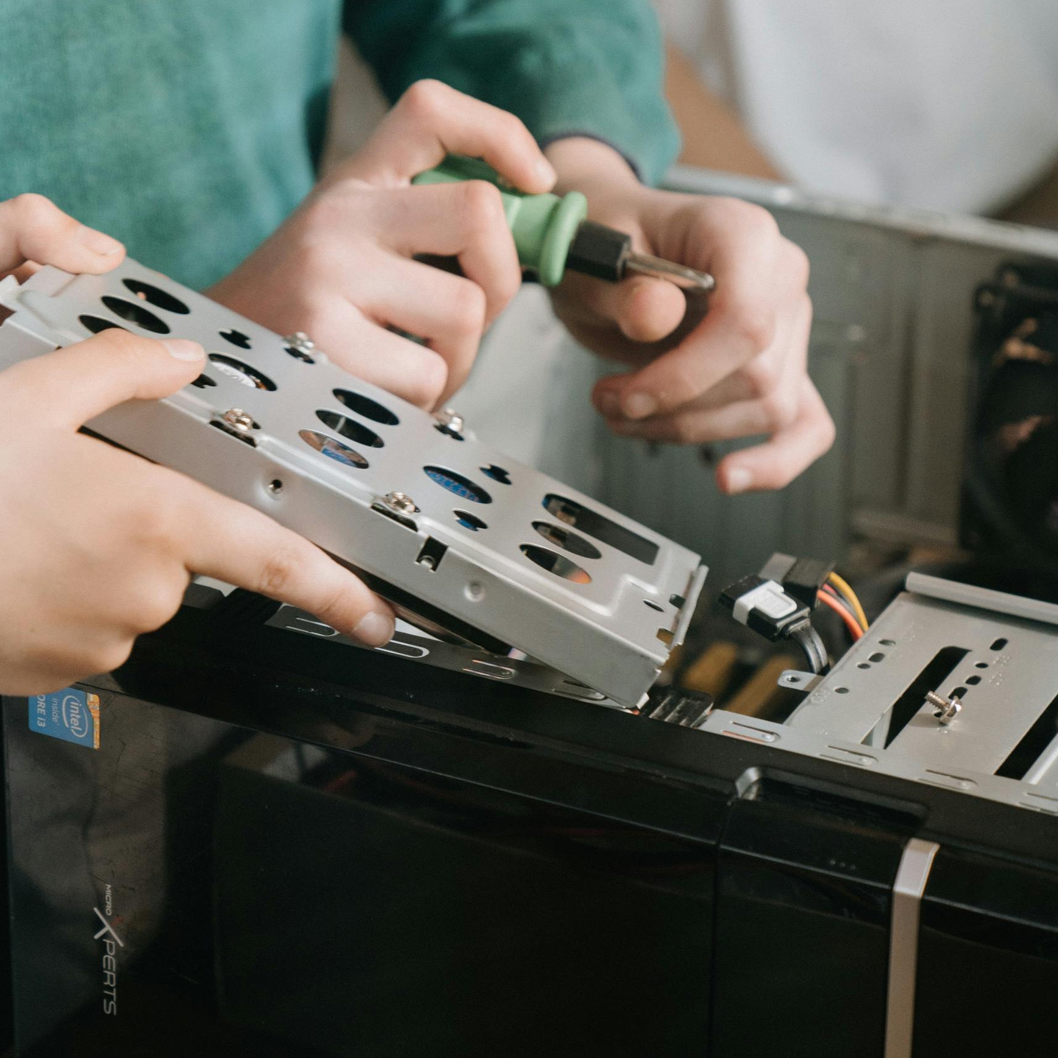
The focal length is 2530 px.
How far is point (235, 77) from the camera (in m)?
0.910
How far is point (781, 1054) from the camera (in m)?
0.569
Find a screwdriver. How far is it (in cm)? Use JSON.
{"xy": [564, 233], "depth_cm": 75.5}
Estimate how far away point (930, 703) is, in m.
0.610
